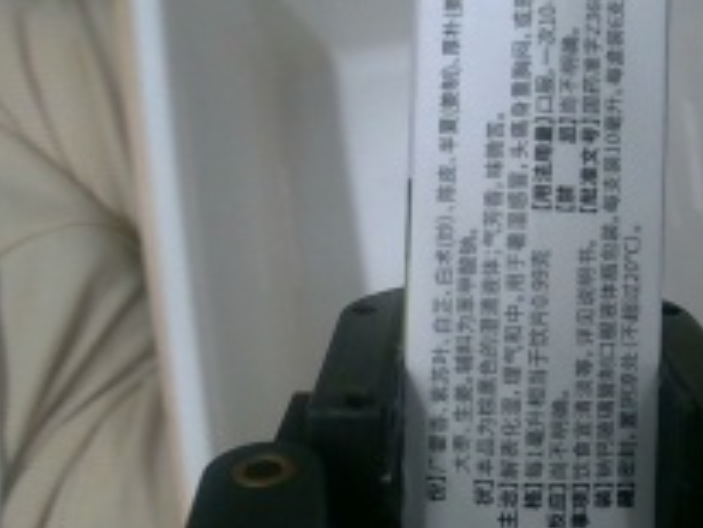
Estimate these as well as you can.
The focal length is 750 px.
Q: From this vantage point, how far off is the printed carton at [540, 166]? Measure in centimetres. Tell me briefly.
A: Around 8.4 cm.
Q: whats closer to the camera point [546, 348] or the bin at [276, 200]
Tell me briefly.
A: Going with point [546, 348].
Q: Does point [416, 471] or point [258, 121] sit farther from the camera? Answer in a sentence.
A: Point [258, 121] is the farther one.
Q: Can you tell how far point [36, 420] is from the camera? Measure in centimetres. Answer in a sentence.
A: That's 35.3 cm.
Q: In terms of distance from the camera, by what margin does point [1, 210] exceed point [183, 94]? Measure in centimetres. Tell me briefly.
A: by 15.6 cm
